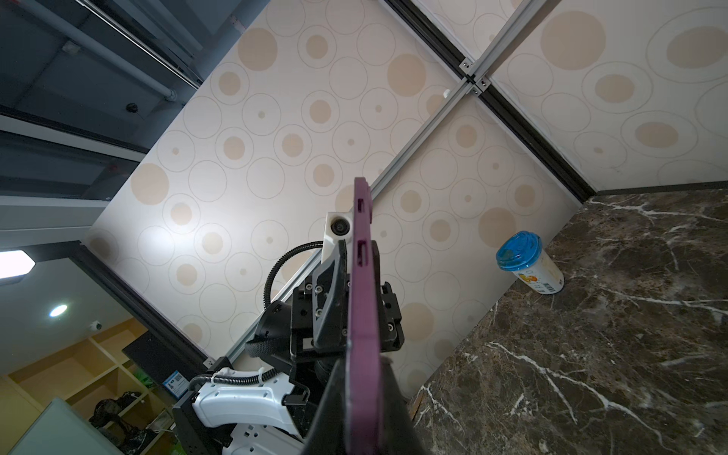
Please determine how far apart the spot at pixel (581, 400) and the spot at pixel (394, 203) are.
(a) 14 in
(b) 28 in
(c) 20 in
(c) 20 in
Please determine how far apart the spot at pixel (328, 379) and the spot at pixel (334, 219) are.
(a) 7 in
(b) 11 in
(a) 7 in
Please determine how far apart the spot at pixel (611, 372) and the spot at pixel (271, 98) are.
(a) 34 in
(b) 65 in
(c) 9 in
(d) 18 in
(a) 34 in
